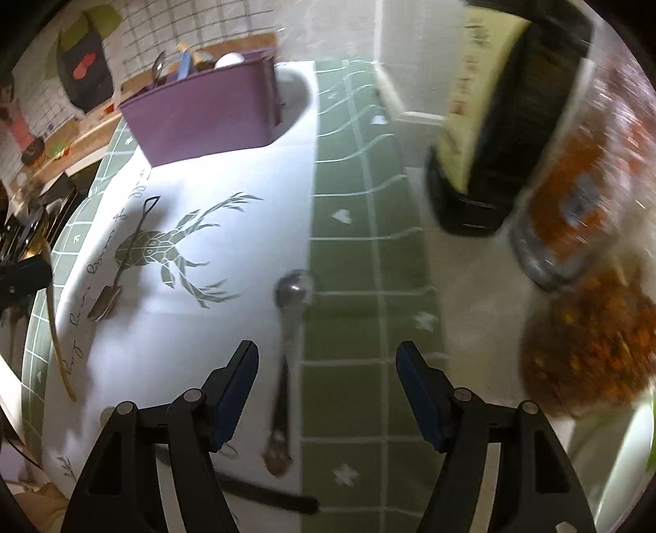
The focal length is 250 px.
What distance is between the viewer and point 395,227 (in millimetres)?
181

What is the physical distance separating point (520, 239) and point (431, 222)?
0.275 ft

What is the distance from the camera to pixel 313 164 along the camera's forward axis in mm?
228

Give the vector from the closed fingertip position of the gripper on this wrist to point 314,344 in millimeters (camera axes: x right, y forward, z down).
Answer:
(-9, 19, 3)

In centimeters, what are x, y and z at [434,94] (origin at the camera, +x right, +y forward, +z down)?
(9.6, 16.6, -16.5)

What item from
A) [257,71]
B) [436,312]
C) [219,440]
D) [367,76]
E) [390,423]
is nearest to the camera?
[219,440]

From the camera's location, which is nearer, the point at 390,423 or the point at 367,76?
the point at 390,423

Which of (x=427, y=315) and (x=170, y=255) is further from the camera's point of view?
(x=170, y=255)

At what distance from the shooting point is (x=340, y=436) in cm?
12.4

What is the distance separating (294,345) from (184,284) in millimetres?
100

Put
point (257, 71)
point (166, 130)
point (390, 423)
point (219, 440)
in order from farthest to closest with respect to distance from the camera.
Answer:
1. point (166, 130)
2. point (257, 71)
3. point (390, 423)
4. point (219, 440)

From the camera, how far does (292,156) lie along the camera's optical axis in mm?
236

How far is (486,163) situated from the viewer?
12.5 cm

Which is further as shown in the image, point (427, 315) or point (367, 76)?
point (367, 76)

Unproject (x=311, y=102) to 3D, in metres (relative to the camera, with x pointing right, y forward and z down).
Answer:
(-0.021, 0.276, -0.235)

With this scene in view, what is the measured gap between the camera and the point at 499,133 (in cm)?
10.4

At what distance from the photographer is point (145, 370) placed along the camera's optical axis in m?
0.141

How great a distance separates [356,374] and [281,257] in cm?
9.7

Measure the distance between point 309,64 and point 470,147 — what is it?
30.3 cm

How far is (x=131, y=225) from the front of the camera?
20.8cm

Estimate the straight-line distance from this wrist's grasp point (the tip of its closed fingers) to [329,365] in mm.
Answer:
19

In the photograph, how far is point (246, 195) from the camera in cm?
21.3

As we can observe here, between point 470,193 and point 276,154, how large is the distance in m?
0.191

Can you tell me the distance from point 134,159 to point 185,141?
0.136 meters

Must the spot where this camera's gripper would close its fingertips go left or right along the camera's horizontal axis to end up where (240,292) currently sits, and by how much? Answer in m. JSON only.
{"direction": "left", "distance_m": 0.061}

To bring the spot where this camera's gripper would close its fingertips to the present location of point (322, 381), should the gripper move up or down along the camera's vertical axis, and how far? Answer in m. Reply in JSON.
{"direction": "down", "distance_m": 0.024}

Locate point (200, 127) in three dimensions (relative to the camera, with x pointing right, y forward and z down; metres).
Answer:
(-0.137, 0.212, -0.164)
